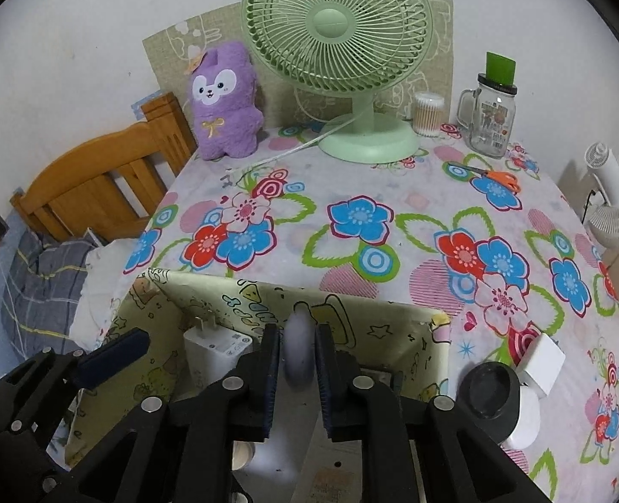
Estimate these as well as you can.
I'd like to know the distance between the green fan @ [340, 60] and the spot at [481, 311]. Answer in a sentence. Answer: Between the green fan @ [340, 60] and the spot at [481, 311], the distance is 29.5 cm.
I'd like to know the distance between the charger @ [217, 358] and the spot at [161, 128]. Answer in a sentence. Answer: Between the charger @ [217, 358] and the spot at [161, 128], the distance is 50.9 cm.
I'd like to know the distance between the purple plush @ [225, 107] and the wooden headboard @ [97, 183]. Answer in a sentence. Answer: Between the purple plush @ [225, 107] and the wooden headboard @ [97, 183], the distance is 49.5 cm.
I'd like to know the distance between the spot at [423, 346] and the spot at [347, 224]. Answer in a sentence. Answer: Between the spot at [423, 346] and the spot at [347, 224], the distance is 19.2 cm.
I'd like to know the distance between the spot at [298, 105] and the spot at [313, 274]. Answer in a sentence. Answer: Between the spot at [298, 105] and the spot at [313, 274], the distance is 37.6 cm.
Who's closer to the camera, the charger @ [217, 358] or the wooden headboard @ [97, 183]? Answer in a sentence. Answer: Looking at the charger @ [217, 358] and the wooden headboard @ [97, 183], the camera sits closer to the charger.
